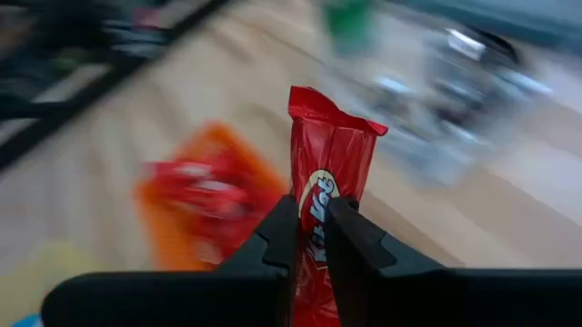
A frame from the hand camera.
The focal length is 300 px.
The estimated depth of the red wrapped candy bar at <324, 173> from the camera is 101mm.
Of pixel <471, 109> and pixel <99, 181>, the one farther from the camera is pixel <99, 181>.
The distance between the camera and pixel <413, 258> comes out to 63mm.
